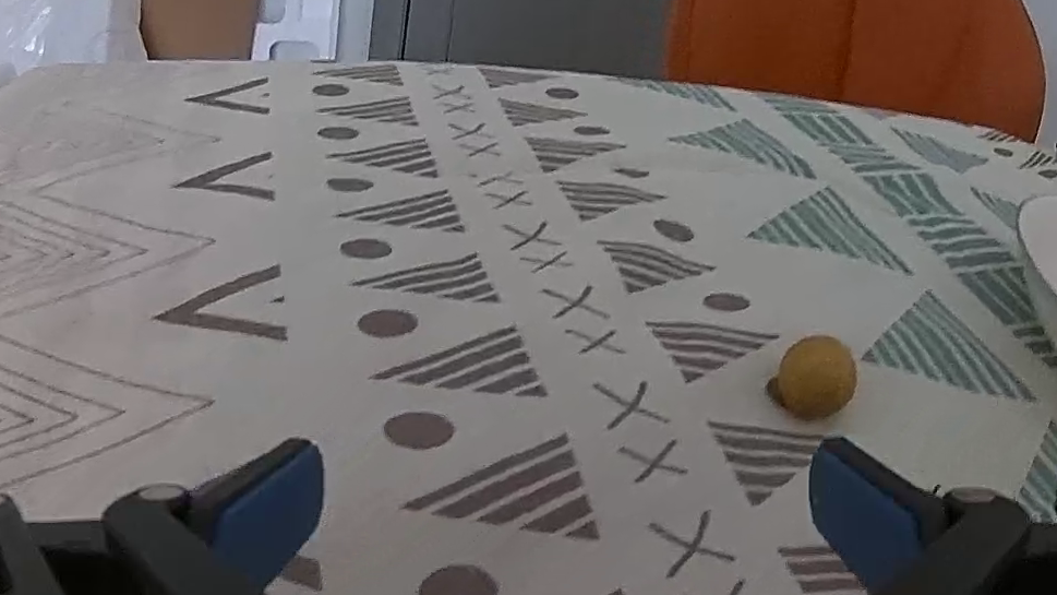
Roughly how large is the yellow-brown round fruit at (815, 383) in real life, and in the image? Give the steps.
Actual span ~ 2.7 cm
Endpoints: (815, 335), (815, 418)
Apparent span = 418 - 335 = 83 px
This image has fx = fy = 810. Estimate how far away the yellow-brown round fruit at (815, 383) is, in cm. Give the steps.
Distance = focal length * actual span / apparent span = 810 * 2.7 / 83 = 26.3 cm
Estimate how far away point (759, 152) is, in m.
0.41
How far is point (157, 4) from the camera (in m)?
1.37
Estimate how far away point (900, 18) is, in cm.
78.9
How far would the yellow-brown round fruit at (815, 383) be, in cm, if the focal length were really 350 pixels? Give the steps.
Distance = focal length * actual span / apparent span = 350 * 2.7 / 83 = 11.4 cm
